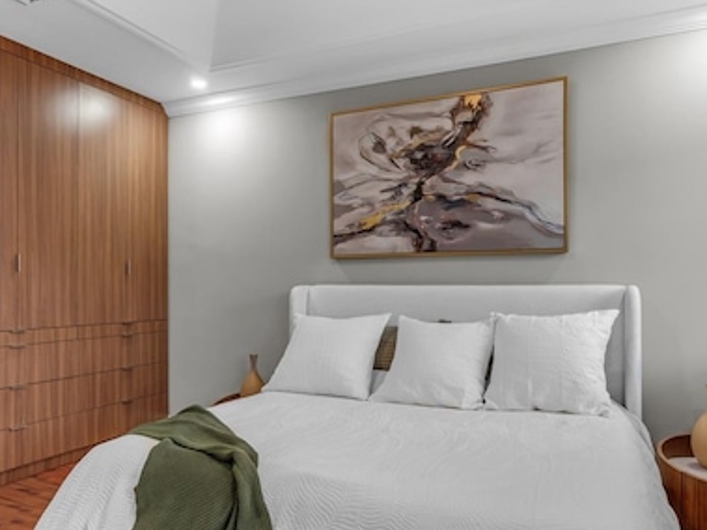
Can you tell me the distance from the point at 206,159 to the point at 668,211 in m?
3.17

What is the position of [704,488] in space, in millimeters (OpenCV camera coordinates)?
(1523, 976, 2682)

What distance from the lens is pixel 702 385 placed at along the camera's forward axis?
3.28m

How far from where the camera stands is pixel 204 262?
15.1 feet

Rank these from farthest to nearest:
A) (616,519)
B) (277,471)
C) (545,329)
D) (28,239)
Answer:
(28,239) > (545,329) > (277,471) > (616,519)

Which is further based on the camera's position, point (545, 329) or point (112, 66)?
point (112, 66)

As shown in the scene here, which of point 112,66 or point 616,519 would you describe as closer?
point 616,519

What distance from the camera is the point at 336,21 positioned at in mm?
3591

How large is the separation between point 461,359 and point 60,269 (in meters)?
2.63

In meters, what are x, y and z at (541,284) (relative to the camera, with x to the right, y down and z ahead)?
(1.10, 0.12, 3.61)

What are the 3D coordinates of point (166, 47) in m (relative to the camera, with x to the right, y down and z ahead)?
(-1.15, -1.33, 3.66)

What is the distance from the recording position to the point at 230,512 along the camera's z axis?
1.81m

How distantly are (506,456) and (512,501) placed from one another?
422mm

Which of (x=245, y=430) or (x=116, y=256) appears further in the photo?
(x=116, y=256)

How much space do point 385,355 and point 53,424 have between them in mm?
2201

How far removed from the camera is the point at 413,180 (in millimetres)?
3914

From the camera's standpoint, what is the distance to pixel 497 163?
370cm

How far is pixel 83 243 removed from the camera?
400 centimetres

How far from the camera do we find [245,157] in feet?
14.7

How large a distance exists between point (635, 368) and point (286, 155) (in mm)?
2620

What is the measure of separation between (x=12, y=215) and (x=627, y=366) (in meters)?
3.61

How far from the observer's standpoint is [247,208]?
4.45 metres

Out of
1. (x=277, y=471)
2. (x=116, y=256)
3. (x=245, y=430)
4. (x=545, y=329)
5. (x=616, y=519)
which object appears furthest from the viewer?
(x=116, y=256)
